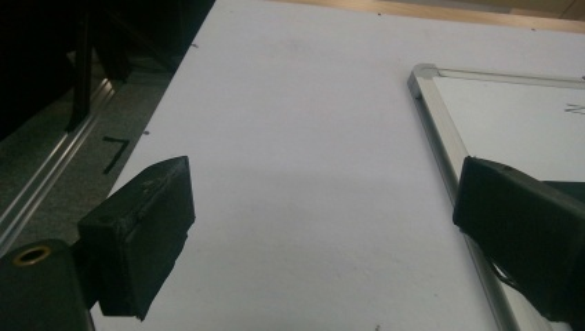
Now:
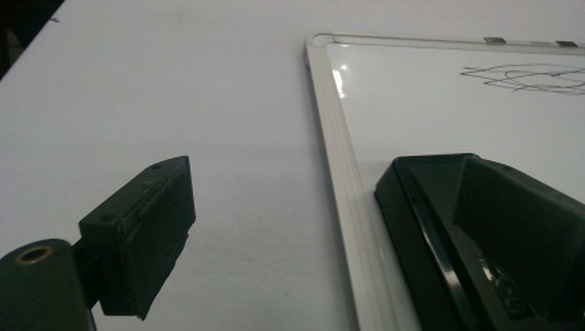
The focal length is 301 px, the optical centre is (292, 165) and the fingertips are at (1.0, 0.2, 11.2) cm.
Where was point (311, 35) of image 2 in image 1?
[418, 67]
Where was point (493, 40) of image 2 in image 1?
out of view
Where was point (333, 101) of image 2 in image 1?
[450, 129]
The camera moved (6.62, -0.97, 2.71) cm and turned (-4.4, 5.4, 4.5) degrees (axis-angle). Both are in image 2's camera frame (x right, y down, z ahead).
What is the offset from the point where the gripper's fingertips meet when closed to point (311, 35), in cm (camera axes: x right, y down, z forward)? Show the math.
Match in image 1: (418, 67)
Lens distortion: small
With the camera's turn undone = (418, 67) rotated by (4.4, -5.4, -4.5) degrees = (380, 36)
Shift in x = 380 - 311 = 69 px
Pixels from centre = 380 - 292 = 88 px
Depth = (focal length * move right - pixels from centre * move ahead) / shift = (301 * 6.62 - 88 * 2.71) / 69 = (1992.62 - 238.48) / 69 = 1754.14 / 69 = 25.4 cm
Right of the camera = (x - centre x) * depth / focal length = (311 - 292) * 25.4 / 301 = 1.6 cm
Down from the camera = (y - centre y) * depth / focal length = (35 - 165) * 25.4 / 301 = -11.0 cm
From the fingertips = (right, down, depth) - fingertips = (1.6, -11.0, 25.4) - (1.0, 0.2, 11.2) = (0.6, -11.2, 14.2) cm
Would the fingertips close on that exact spot? no
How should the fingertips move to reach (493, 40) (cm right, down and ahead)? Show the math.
Match in image 1: out of view, so can't triangulate
Depth ≈ 27.1 cm
Right of the camera ≈ 18.3 cm
Down from the camera ≈ -11.4 cm
From the fingertips = (right, down, depth) - fingertips = (18.3, -11.4, 27.1) - (1.0, 0.2, 11.2) = (17.3, -11.6, 15.9) cm
Would the fingertips close on that exact spot? no
